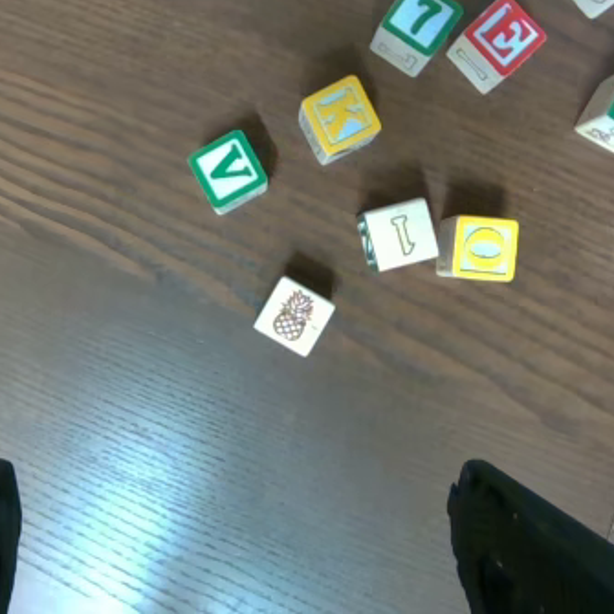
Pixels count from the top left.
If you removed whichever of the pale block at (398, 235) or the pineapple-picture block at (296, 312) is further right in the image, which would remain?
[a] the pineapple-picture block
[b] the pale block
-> [a]
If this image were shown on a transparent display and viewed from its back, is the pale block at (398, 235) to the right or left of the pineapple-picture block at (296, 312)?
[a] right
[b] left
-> [b]
